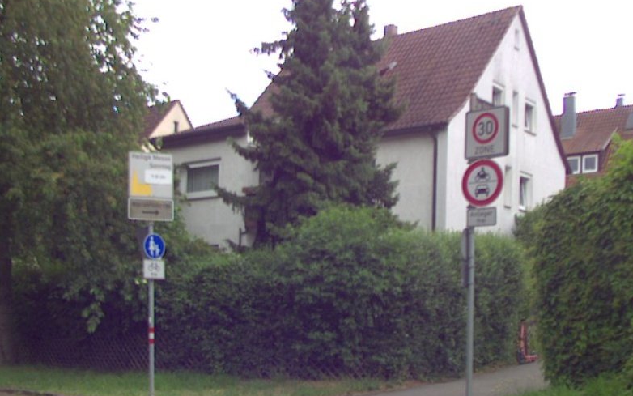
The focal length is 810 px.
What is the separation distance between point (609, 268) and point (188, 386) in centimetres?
786

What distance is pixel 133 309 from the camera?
18027 mm

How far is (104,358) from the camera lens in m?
19.9

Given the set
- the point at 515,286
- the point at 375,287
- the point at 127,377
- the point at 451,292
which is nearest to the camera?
the point at 375,287

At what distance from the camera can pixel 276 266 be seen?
53.5 ft

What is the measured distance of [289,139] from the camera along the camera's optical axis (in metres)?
18.0

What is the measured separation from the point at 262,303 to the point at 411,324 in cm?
326

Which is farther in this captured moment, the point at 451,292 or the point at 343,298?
the point at 451,292

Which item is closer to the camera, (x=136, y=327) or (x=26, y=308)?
(x=136, y=327)

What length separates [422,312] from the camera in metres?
17.4

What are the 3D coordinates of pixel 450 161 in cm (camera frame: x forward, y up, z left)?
(2519, 105, -406)

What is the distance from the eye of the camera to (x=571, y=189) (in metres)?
13.2

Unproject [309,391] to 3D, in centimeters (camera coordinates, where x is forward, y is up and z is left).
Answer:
(1470, -348, 13)

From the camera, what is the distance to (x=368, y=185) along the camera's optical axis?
19.7m

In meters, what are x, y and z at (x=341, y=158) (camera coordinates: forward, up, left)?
(19.50, 0.89, -0.60)

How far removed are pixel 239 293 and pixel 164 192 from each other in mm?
3734

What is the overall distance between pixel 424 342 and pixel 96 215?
7.61 meters

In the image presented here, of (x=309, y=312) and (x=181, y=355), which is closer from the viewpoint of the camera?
(x=309, y=312)

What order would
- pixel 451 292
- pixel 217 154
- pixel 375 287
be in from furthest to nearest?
pixel 217 154
pixel 451 292
pixel 375 287

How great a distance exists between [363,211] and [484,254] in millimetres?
3058

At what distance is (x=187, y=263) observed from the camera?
1826 cm

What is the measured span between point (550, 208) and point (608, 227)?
163 cm

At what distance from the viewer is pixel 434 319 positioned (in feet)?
58.7
